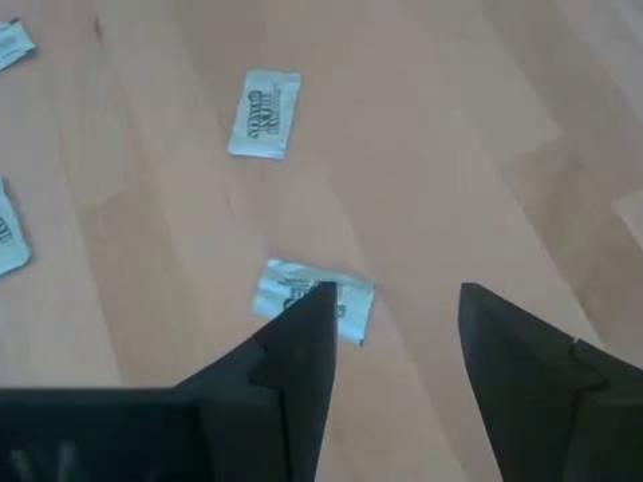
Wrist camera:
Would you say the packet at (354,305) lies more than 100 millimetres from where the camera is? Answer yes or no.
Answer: yes
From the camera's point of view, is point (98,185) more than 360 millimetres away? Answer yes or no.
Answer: no
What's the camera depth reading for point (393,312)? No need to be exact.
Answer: The depth is 229 millimetres.
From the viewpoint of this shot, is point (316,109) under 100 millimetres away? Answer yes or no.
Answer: no
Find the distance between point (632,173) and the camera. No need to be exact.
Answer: 241 millimetres.
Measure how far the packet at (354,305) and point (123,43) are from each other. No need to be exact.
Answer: Approximately 231 millimetres.
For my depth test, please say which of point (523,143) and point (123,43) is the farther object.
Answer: That's point (123,43).
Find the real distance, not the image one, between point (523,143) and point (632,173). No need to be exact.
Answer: ~66 millimetres
